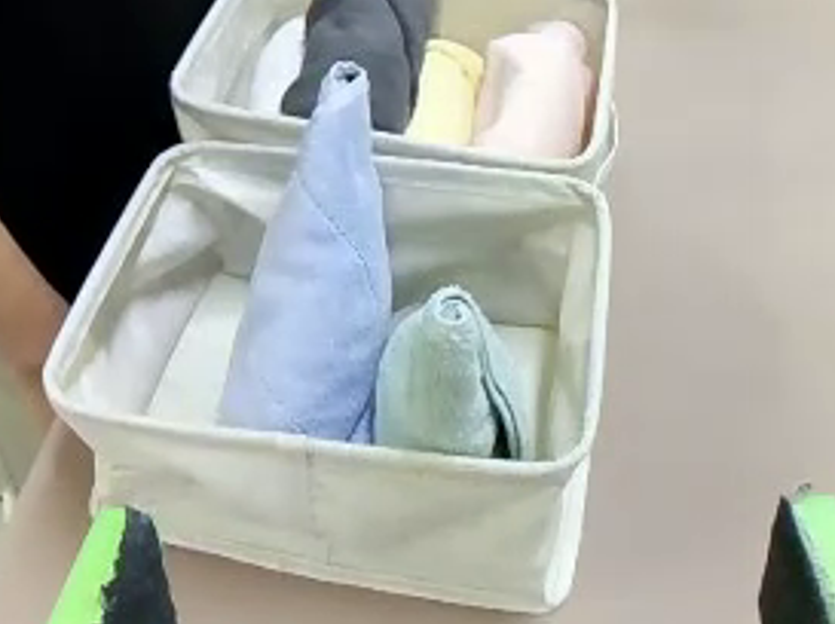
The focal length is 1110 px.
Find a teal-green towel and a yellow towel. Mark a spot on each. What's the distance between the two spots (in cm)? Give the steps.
Teal-green towel: at (448, 383), depth ≈ 51.6 cm
Yellow towel: at (454, 71), depth ≈ 83.1 cm
Difference across the image ≈ 19.2 cm
Depth difference = 83.1 - 51.6 = 31.5 cm
Total distance = √(difference across the image² + depth difference²) = √(19.2² + 31.5²) = 36.9 cm
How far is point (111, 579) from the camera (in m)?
0.122
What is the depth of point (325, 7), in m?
0.788
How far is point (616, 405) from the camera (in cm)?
70.2
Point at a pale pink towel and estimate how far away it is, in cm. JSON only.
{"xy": [536, 96], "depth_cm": 76.6}
